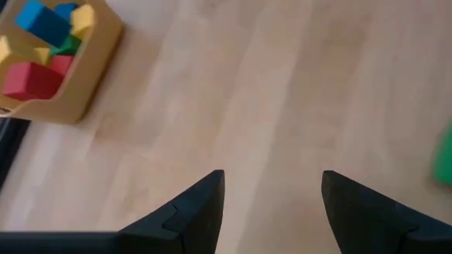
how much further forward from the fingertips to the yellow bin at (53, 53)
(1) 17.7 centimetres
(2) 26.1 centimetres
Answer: 1
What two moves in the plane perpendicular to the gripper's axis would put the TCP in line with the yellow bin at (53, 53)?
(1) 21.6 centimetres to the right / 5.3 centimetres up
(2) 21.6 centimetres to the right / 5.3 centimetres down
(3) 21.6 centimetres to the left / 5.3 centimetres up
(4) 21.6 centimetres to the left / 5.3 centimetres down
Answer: 3
